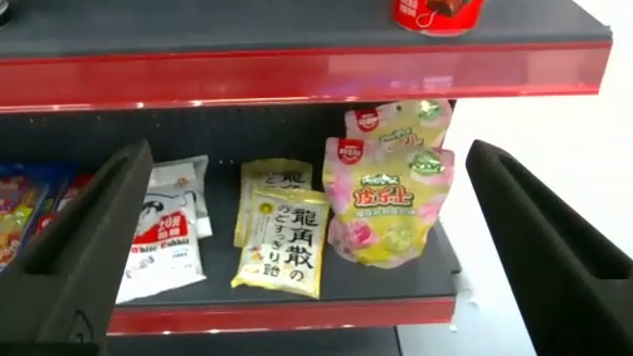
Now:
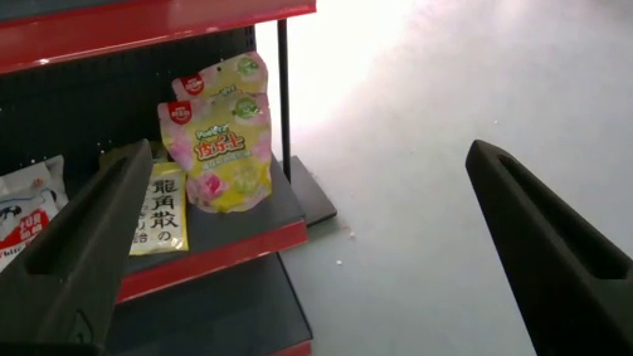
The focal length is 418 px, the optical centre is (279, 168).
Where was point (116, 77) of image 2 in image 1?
hidden
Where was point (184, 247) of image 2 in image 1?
[315, 293]
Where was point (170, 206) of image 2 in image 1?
[308, 243]
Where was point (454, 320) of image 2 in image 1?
out of view
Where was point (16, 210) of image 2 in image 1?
[159, 207]
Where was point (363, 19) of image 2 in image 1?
hidden
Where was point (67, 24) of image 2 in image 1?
[294, 64]
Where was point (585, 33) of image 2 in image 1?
out of view
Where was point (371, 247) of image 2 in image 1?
[495, 322]
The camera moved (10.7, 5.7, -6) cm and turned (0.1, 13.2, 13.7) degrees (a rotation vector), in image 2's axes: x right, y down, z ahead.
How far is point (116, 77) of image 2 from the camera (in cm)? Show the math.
Match in image 1: hidden, so can't triangulate
Depth ≈ 75.5 cm
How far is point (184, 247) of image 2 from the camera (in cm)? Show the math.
Match in image 1: (315, 293)
Lens distortion: small
With the camera's turn undone = (315, 293) rotated by (-0.1, -13.2, -13.7) degrees = (248, 293)
Shift in x = 248 - 184 = 64 px
Pixels from centre = 248 - 279 = -31 px
Depth = (focal length · move right - pixels from centre · move ahead) / shift = (418 · 10.7 - (-31) · (-6)) / 64 = (4472.6 - 186) / 64 = 4286.6 / 64 = 67.0 cm
